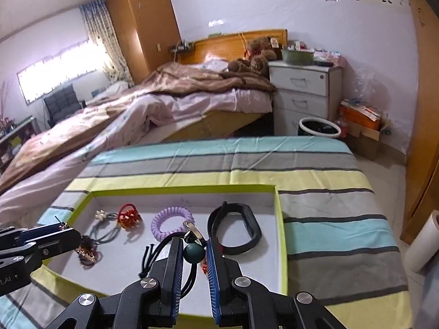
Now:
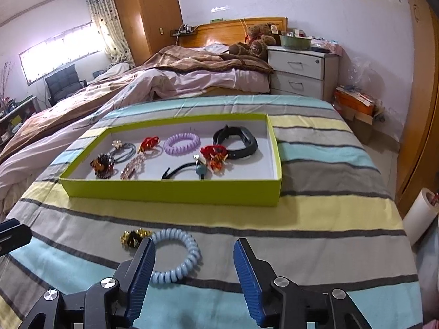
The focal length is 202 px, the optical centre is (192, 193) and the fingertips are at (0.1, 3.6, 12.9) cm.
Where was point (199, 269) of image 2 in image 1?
out of view
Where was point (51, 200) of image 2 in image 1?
[39, 277]
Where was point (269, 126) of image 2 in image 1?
[276, 203]
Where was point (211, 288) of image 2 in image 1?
out of view
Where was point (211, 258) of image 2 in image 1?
out of view
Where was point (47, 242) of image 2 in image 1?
out of view
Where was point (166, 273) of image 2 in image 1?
out of view
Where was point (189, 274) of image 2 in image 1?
out of view
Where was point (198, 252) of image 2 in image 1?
out of view
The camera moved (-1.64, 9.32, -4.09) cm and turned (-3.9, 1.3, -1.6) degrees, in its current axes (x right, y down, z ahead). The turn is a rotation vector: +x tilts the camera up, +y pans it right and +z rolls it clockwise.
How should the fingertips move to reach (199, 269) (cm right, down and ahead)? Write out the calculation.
In image 1: out of view, so can't triangulate
Depth ≈ 15.3 cm
Right of the camera ≈ 0.5 cm
Down from the camera ≈ 6.1 cm
Offset = (right, down, depth) - fingertips = (0.5, 6.1, 15.3) - (0.1, 3.6, 12.9) = (0.4, 2.5, 2.4) cm
Would the fingertips close on that exact spot? no
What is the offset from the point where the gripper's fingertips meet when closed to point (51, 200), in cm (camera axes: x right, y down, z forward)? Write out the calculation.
In image 1: (39, 277)
Lens distortion: too large to triangulate
Depth ≈ 26.2 cm
Right of the camera ≈ -22.1 cm
Down from the camera ≈ 1.1 cm
Offset = (right, down, depth) - fingertips = (-22.1, 1.1, 26.2) - (0.1, 3.6, 12.9) = (-22.2, -2.5, 13.3) cm
Would the fingertips close on that exact spot? no
